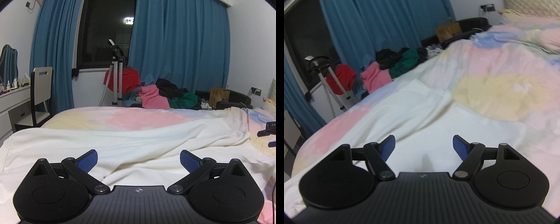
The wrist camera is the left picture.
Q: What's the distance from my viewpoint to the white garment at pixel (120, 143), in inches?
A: It's roughly 15.4 inches from the lens.
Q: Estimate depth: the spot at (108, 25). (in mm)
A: Looks like 1480 millimetres.
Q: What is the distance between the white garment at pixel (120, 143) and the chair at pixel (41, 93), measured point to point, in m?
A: Close to 1.231 metres.
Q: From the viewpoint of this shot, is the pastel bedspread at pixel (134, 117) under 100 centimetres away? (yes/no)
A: Yes.
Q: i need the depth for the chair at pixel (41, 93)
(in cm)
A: Close to 105.3 centimetres.
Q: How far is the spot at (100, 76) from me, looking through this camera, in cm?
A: The camera is 168.7 centimetres from the spot at (100, 76).
